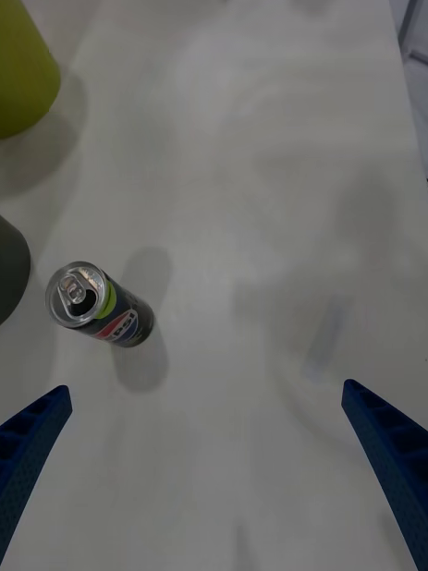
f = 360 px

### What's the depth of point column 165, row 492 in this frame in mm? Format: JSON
{"answer_mm": 313}

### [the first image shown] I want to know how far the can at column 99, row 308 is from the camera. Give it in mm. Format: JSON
{"answer_mm": 267}

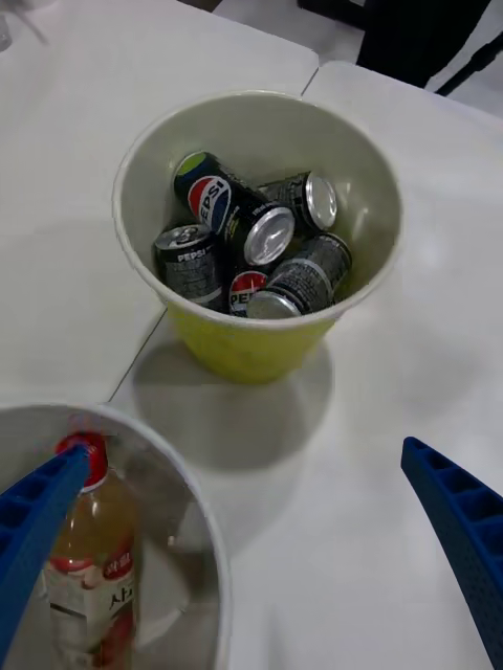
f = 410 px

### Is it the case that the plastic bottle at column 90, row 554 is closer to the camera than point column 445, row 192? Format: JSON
{"answer": true}

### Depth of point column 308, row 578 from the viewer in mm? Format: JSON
{"answer_mm": 400}

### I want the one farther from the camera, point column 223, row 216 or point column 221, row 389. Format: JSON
{"answer": "point column 221, row 389"}

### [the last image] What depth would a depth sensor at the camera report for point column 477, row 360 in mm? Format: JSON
{"answer_mm": 494}

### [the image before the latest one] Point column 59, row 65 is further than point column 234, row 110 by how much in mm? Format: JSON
{"answer_mm": 86}

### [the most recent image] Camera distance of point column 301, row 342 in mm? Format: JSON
{"answer_mm": 307}

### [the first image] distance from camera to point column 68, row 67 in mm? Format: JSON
{"answer_mm": 504}

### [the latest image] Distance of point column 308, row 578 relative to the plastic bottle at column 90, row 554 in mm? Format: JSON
{"answer_mm": 227}

